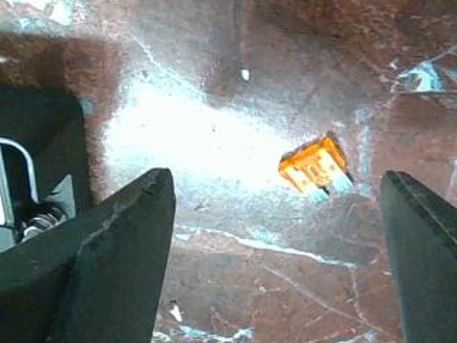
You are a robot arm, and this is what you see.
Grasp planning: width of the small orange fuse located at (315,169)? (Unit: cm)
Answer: 1.8 cm, roughly.
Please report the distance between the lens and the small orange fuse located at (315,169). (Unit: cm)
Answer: That's 17.2 cm.
